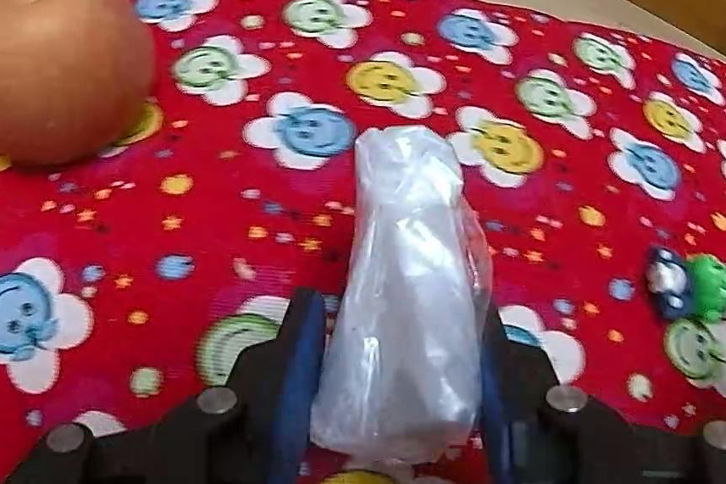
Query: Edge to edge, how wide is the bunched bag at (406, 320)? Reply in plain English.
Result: It measures about 2.9 cm.
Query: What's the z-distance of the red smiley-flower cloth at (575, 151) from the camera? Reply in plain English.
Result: Its depth is about 20.5 cm.
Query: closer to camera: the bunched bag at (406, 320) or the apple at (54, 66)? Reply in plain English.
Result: The bunched bag, by the look of it.
